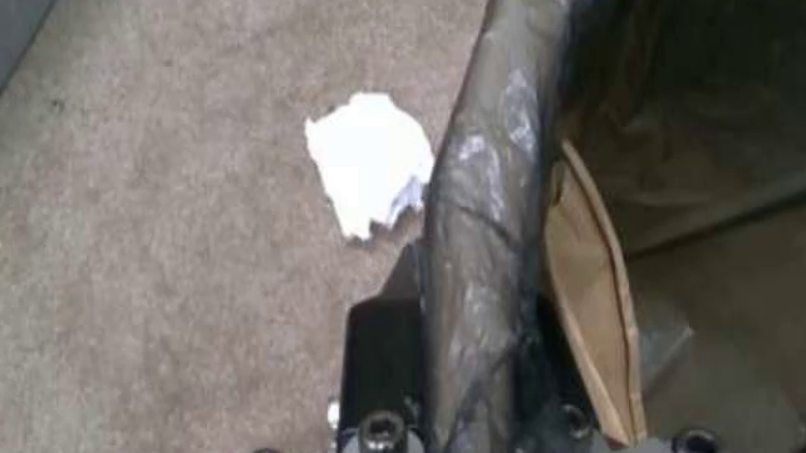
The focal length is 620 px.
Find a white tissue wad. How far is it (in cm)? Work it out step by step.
Position in the image: (369, 148)
Edge pixels: (349, 100), (397, 216)
Span in the image = sqrt((397 - 349)^2 + (216 - 100)^2) = 126 px
Actual span ≈ 10.5 cm
Depth = focal length * actual span / span in the image = 620 * 10.5 / 126 = 51.7 cm
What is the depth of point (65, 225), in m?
0.501
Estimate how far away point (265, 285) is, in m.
0.485
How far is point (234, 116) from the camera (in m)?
0.549
